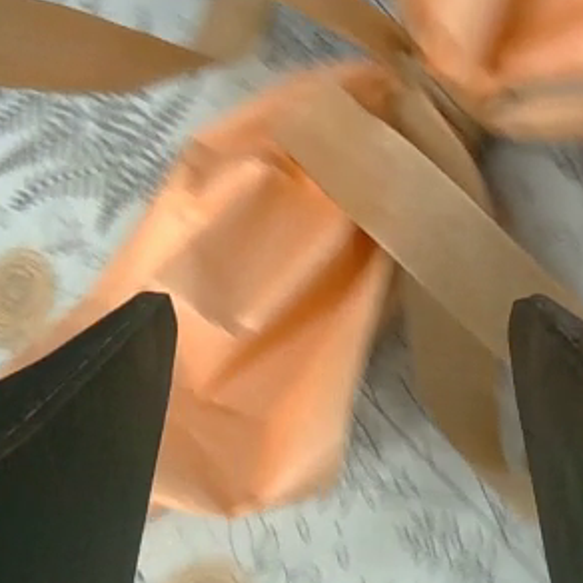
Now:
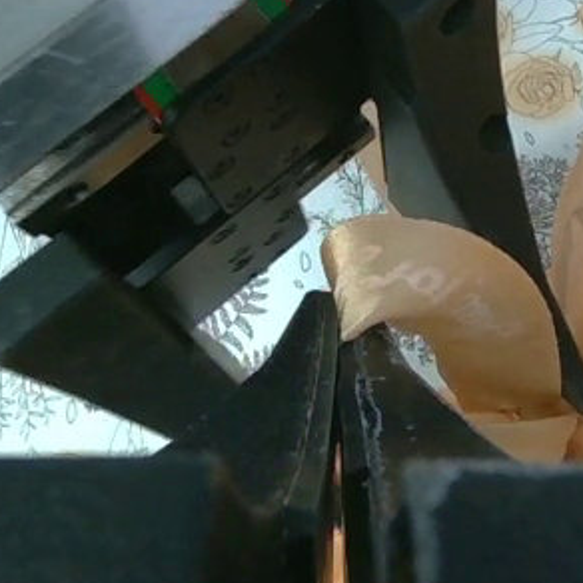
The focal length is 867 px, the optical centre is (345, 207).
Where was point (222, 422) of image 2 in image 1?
on the gripper
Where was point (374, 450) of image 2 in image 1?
on the gripper
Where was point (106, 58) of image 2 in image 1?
moved
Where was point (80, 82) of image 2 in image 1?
moved
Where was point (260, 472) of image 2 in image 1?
on the gripper
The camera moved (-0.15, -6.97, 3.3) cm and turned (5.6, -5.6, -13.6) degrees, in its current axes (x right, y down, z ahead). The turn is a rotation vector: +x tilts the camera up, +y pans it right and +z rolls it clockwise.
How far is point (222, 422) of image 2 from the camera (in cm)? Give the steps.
In image 1: it moves with the camera, so can't triangulate
Depth by eye ~ 9.0 cm
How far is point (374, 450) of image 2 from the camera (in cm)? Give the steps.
In image 1: it moves with the camera, so can't triangulate
Depth by eye ~ 8.2 cm
